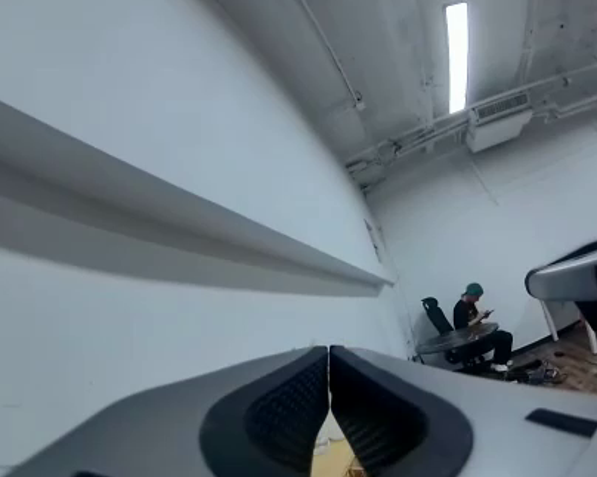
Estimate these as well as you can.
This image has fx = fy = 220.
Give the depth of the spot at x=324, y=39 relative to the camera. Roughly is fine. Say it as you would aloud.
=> four feet
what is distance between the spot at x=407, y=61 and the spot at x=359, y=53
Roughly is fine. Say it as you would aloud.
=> two feet
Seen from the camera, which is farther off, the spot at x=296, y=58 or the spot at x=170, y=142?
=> the spot at x=296, y=58
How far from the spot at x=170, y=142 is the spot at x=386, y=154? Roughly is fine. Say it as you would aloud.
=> ten feet
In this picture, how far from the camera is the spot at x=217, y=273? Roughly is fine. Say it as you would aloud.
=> two feet
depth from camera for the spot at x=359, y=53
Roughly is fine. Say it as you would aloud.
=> six feet
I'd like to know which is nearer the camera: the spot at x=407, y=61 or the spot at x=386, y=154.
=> the spot at x=407, y=61
